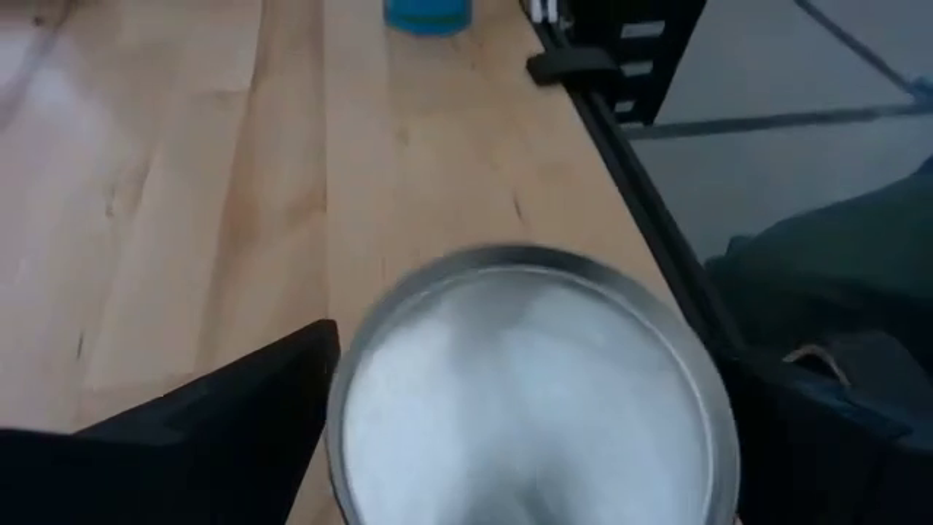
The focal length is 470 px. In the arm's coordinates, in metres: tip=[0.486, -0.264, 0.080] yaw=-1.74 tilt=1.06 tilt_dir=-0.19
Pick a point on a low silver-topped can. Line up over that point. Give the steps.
Low silver-topped can: at (529, 410)
Spot straight below the gripper: (513, 349)
Offset right in the picture ≈ 0.000 m
Offset up in the picture ≈ -0.021 m
Picture right, in the arm's axes = (cos(yaw), sin(yaw)) = (cos(-1.74), sin(-1.74)) = (-0.168, -0.986)
Picture up, in the arm's axes = (-sin(yaw), cos(yaw)) = (0.986, -0.168)
Move = offset right · picture right + offset up · picture up = 0.000 · (-0.168, -0.986) + (-0.021) · (0.986, -0.168) = (-0.021, 0.004) m
Target = tip + move = (0.486, -0.264) + (-0.021, 0.004) = (0.465, -0.260) m
Distance to move = √((-0.021)² + 0.004²) = 0.021 m
Lined up already (within 0.02 m)? 0.021 ≥ 0.02, so no
